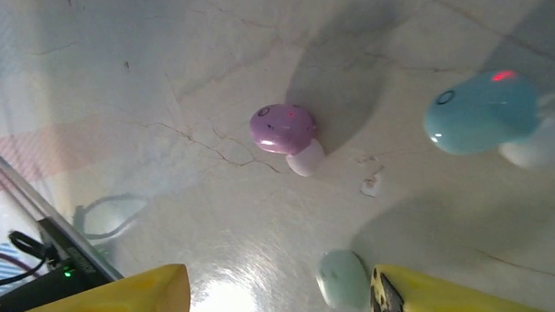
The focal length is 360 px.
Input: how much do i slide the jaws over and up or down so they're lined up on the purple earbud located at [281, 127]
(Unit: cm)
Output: right: 0.1 cm, up: 3.0 cm
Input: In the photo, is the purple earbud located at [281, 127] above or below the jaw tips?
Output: above
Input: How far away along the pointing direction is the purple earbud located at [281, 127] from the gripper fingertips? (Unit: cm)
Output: 3.2 cm
